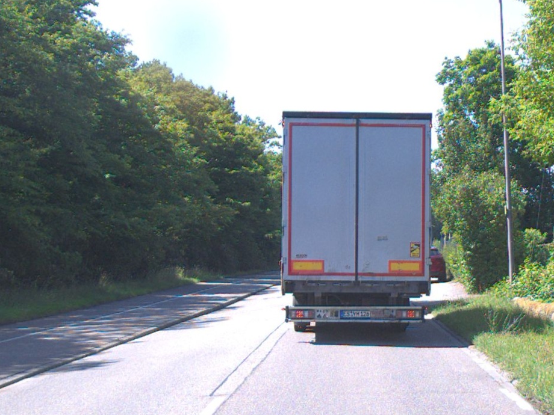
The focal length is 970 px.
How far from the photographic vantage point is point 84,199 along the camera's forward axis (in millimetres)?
40862

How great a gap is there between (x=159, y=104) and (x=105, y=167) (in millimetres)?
9767

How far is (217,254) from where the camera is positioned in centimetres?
7292

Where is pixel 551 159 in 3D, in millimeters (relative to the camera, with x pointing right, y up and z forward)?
(5854, 993, 20413)

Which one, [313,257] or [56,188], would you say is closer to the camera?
[313,257]

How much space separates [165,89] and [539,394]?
51749 millimetres

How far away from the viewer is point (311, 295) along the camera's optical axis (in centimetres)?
1702

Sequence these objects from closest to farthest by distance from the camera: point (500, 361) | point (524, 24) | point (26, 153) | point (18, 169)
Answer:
point (500, 361)
point (524, 24)
point (18, 169)
point (26, 153)

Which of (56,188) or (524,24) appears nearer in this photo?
(524,24)

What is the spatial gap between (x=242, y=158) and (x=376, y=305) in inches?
2046

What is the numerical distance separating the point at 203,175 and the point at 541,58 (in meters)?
42.8

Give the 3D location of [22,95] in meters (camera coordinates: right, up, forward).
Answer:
(-9.01, 3.80, 35.79)

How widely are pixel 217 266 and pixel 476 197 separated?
139 ft

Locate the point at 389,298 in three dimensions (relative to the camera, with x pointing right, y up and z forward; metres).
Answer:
(2.01, -1.56, 17.36)

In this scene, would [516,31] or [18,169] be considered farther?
[18,169]

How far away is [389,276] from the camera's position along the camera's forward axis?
52.6 feet

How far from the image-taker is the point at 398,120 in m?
16.1

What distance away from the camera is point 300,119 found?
16.2 meters

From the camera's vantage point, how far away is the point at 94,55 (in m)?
47.9

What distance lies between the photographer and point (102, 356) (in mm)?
16927

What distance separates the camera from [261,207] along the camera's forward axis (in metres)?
79.8

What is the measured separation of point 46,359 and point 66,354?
0.73 metres

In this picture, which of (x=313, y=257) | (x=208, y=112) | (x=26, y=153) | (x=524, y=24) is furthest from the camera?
(x=208, y=112)
